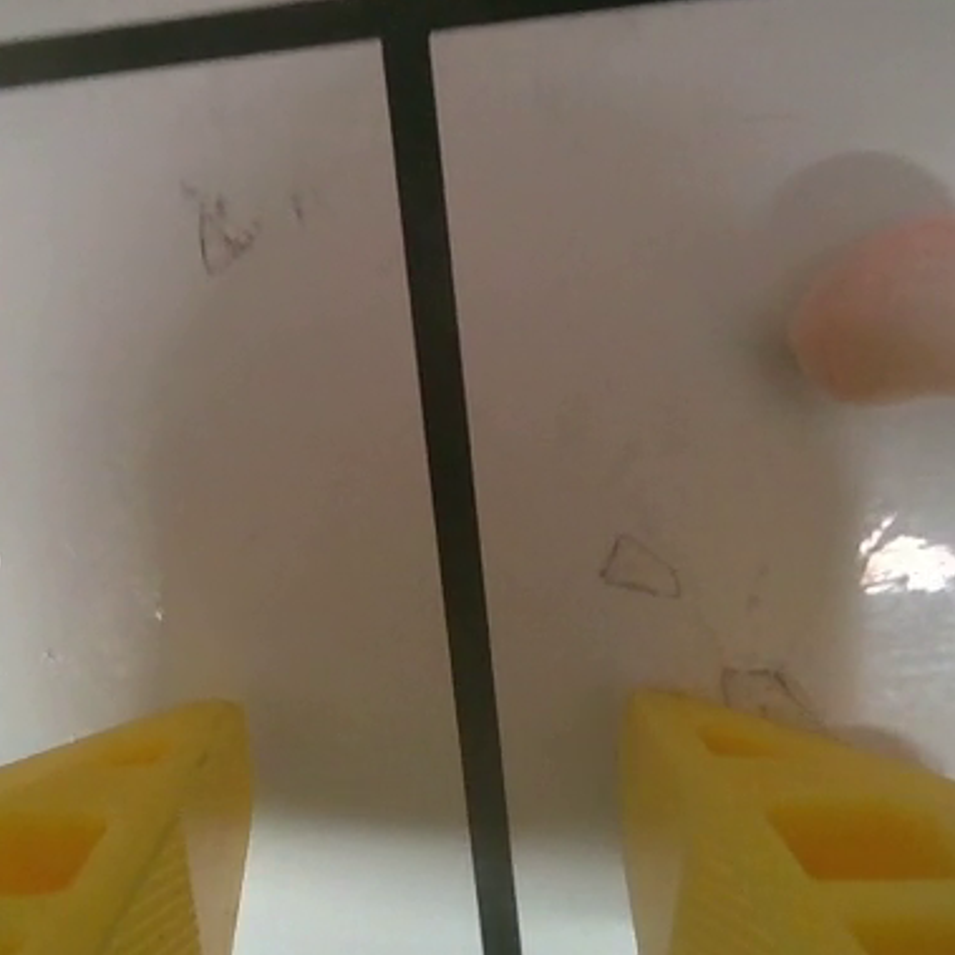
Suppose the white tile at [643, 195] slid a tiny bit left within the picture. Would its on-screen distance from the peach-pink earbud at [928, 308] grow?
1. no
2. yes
2
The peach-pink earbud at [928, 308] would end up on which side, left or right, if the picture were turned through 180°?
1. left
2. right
1
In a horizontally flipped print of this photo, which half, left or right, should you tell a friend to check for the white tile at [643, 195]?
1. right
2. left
2
